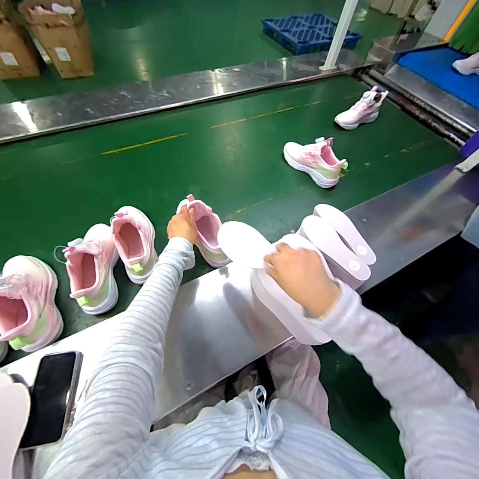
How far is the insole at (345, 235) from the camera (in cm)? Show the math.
Edges: (317, 204), (376, 260)
Real size across the view ≈ 22.0 cm
Size in the image = √((376 - 317)² + (260 - 204)²) = 81 px
Focal length ≈ 220 px
Depth = focal length × real size / size in the image = 220 × 22.0 / 81 = 59.8 cm
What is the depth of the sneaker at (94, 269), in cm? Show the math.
Edges: (88, 229), (103, 313)
Real size across the view ≈ 20.9 cm
Size in the image = √((103 - 88)² + (313 - 229)²) = 85 px
Depth = focal length × real size / size in the image = 220 × 20.9 / 85 = 54.1 cm
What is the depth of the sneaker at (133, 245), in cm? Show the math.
Edges: (121, 207), (149, 276)
Real size across the view ≈ 19.8 cm
Size in the image = √((149 - 121)² + (276 - 207)²) = 74 px
Depth = focal length × real size / size in the image = 220 × 19.8 / 74 = 58.9 cm
